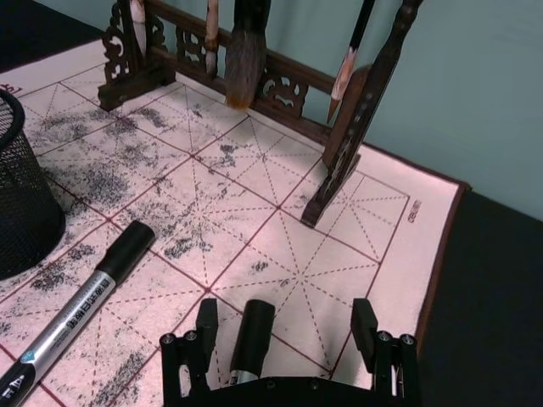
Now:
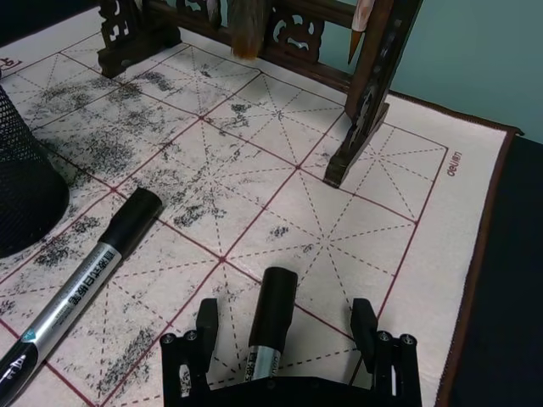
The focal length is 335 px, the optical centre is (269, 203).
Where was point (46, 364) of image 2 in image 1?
[40, 384]
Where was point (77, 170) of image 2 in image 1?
[74, 199]
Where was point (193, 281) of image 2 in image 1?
[181, 309]
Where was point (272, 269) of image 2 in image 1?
[253, 301]
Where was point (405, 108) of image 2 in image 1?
[374, 158]
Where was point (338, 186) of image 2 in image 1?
[313, 227]
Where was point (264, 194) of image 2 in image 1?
[247, 231]
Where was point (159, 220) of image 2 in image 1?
[150, 250]
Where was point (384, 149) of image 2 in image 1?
[355, 195]
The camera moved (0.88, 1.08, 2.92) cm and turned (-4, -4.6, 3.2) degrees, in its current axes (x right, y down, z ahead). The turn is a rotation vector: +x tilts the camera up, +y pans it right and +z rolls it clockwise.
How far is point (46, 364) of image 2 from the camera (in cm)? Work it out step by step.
Same point in image 1: (40, 384)
Lens distortion: small
Without the rotation = (40, 384) rotated by (4, 4.6, -3.2) degrees = (93, 358)
Disparity in x = 93 - 46 = 47 px
Pixels from centre = 93 - 269 = -176 px
Depth = (focal length × move right - pixels from centre × move ahead) / disparity = (335 × 0.88 - (-176) × 2.92) / 47 = (294.8 - (-513.92)) / 47 = 808.72 / 47 = 17.2 cm
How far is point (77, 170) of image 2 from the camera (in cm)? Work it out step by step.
Same point in image 1: (74, 199)
Lens distortion: small
Without the rotation = (74, 199) rotated by (4, 4.6, -3.2) degrees = (108, 186)
Disparity in x = 108 - 77 = 31 px
Pixels from centre = 108 - 269 = -161 px
Depth = (focal length × move right - pixels from centre × move ahead) / disparity = (335 × 0.88 - (-161) × 2.92) / 31 = (294.8 - (-470.12)) / 31 = 764.92 / 31 = 24.7 cm
